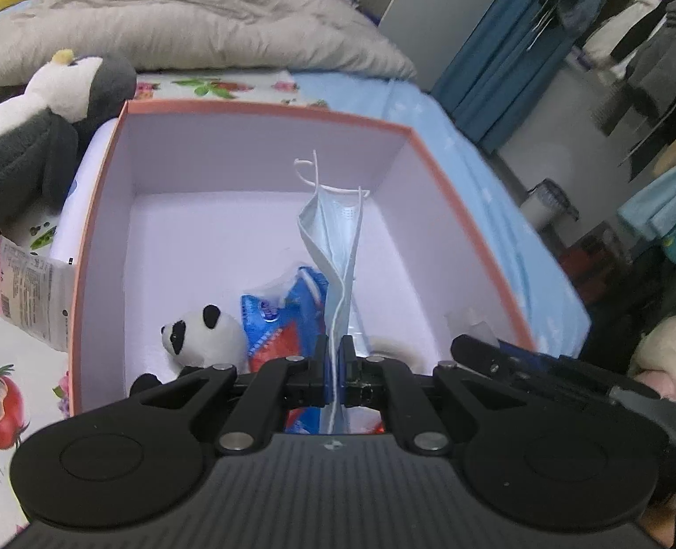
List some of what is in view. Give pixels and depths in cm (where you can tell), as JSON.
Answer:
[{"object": "open orange box", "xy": [102, 175], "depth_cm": 17.9}, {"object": "labelled packet", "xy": [31, 294]}, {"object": "light blue face mask", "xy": [336, 237], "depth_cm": 15.8}, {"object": "small panda plush", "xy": [199, 338], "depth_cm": 19.9}, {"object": "penguin plush", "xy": [36, 126]}]

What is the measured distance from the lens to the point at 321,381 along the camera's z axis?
9.6 cm

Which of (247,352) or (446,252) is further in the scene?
(446,252)

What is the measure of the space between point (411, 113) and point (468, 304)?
1.659 feet

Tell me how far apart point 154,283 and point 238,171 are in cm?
14.4

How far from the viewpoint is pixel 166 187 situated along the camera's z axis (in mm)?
305

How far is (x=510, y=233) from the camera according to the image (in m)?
0.51

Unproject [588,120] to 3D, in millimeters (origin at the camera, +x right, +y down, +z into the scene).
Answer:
(1508, -916, 1395)

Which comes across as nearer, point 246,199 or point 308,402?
point 308,402

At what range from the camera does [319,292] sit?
247mm

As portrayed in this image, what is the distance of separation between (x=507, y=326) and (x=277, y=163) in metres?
0.28

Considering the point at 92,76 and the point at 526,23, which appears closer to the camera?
the point at 92,76

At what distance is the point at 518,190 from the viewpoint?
192.8 cm

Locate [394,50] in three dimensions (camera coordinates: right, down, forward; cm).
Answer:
(15.4, -60.0, 73.2)

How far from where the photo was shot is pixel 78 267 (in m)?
0.14

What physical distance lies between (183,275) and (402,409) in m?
0.27

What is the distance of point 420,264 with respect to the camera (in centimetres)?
35.6

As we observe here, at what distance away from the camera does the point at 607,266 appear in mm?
1125
